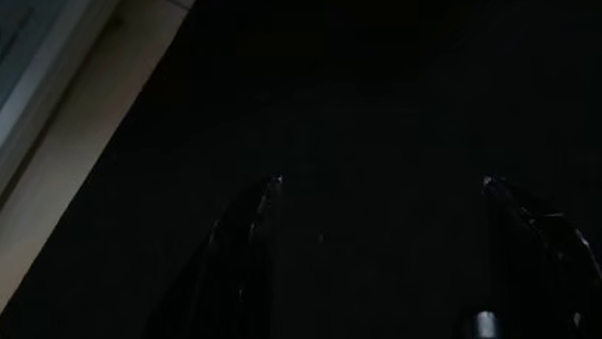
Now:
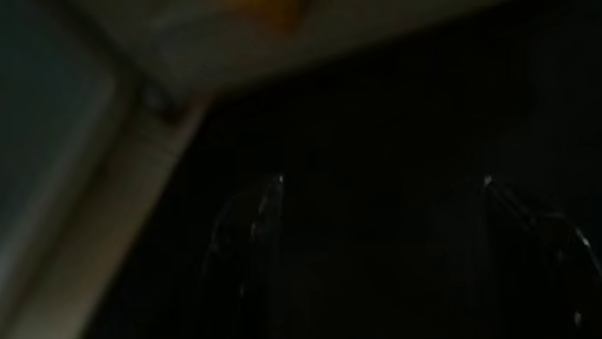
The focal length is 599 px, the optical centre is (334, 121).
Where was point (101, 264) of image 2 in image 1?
[117, 105]
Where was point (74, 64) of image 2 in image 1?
out of view
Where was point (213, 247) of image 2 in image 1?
on the gripper
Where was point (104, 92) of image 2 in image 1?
out of view
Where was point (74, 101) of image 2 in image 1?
out of view
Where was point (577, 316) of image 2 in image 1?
on the gripper
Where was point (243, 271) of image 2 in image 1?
on the gripper
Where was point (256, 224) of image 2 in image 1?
on the gripper
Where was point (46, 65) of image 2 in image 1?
out of view
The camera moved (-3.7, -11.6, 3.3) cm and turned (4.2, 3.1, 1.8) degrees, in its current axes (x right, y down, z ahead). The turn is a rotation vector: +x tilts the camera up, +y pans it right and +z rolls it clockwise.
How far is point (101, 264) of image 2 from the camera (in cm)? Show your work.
Match in image 1: (117, 105)
Lens distortion: small
With the camera's turn undone = (117, 105) rotated by (-4.2, -3.1, -1.8) degrees = (80, 157)
Disparity in y = 157 - 264 = -107 px
Pixels from centre = 157 - 121 = 36 px
Depth = (focal length * move down - pixels from centre * move ahead) / disparity = (599 * (-11.6) - 36 * 3.3) / (-107) = (-6948.4 - 118.8) / (-107) = -7067.2 / (-107) = 66.0 cm
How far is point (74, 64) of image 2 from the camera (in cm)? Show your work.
Match in image 1: out of view, so can't triangulate
Depth ≈ 56.8 cm
